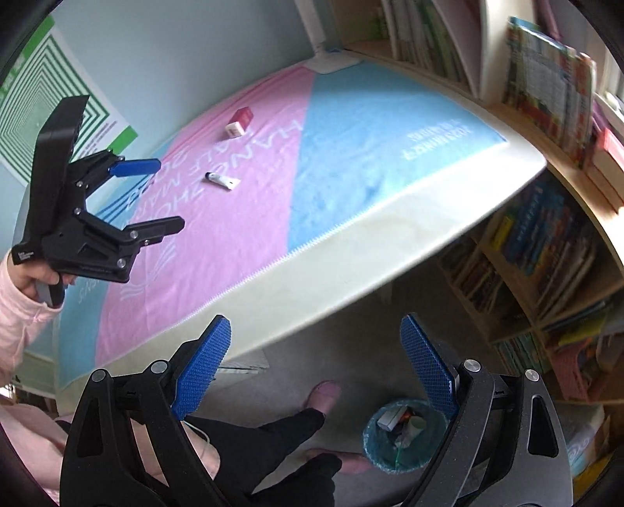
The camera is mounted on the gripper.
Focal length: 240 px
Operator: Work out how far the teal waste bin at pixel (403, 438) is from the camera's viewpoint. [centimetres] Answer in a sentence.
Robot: Its depth is about 58.7 cm.
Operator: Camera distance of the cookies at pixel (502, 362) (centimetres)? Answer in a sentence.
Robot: I can't see the cookies here.
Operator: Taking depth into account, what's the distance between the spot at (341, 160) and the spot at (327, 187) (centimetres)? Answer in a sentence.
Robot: I get 4.9 cm.
